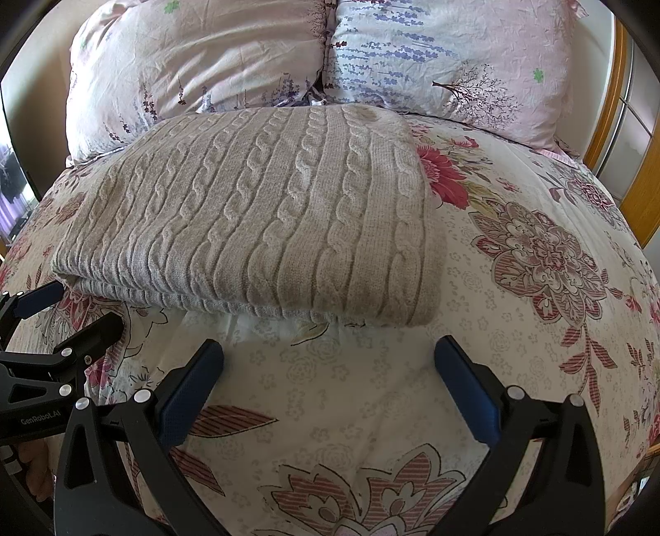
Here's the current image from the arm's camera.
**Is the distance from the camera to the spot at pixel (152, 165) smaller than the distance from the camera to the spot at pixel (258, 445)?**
nope

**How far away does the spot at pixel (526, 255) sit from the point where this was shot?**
5.9 inches

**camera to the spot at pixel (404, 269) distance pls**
3.5 inches

